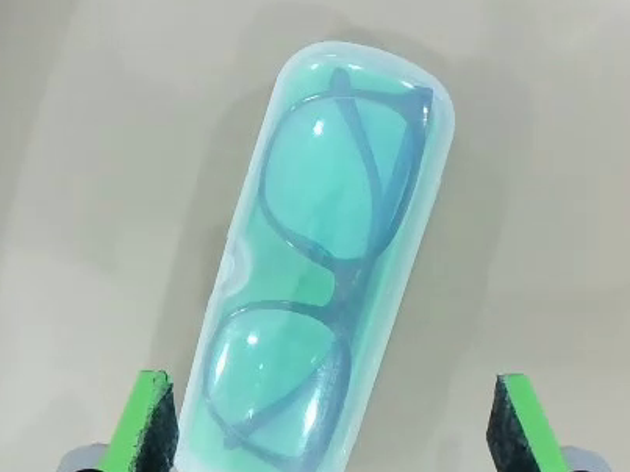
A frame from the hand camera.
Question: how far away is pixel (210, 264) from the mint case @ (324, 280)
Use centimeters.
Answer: 4.3

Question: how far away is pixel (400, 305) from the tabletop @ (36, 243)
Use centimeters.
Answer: 13.7

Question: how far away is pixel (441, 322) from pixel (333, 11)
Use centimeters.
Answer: 12.2

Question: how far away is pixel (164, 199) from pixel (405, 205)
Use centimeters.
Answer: 8.3

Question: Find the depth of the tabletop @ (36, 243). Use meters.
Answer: 0.190

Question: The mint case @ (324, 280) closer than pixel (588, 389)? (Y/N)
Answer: Y.

